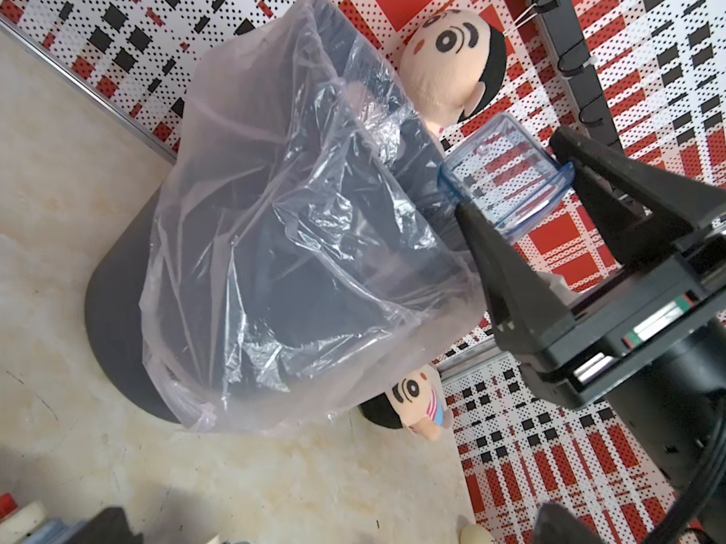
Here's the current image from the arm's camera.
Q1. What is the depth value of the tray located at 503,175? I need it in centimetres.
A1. 23.2

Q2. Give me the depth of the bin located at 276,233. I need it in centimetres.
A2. 19.5

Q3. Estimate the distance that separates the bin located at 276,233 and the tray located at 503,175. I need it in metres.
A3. 0.124

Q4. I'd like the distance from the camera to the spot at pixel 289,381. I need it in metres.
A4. 0.213

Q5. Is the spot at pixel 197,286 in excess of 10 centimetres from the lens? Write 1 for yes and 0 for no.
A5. 1

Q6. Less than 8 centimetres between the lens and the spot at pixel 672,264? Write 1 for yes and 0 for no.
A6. 0

